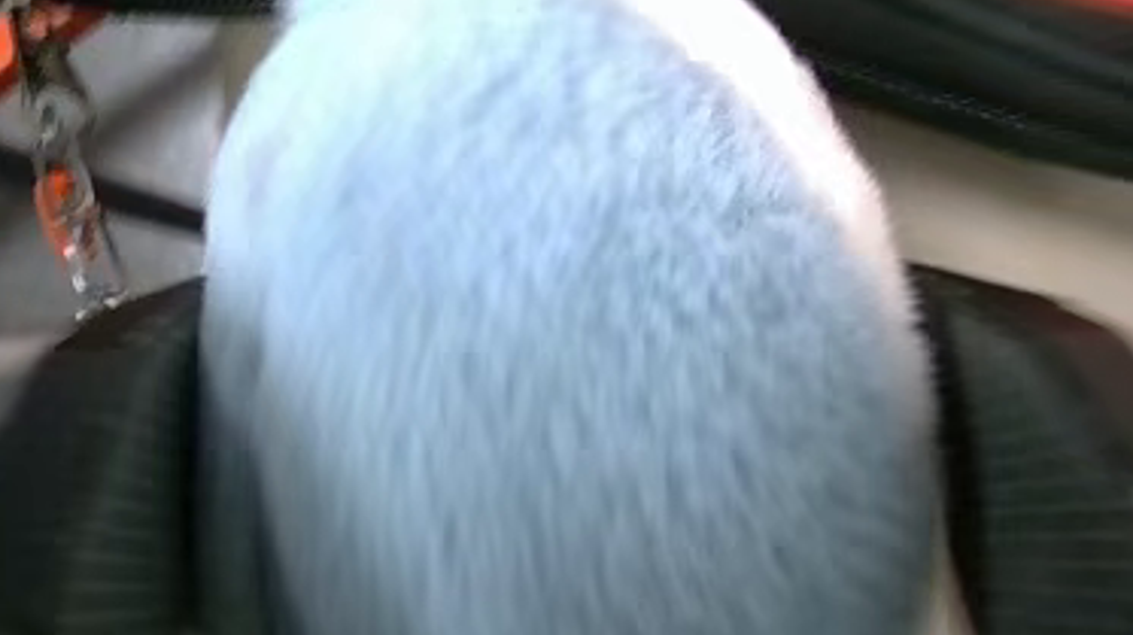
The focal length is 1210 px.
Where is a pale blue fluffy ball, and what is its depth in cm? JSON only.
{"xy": [566, 478], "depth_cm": 7.5}
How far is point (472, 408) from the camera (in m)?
0.077
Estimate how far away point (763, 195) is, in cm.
8.0
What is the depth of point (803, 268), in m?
0.079
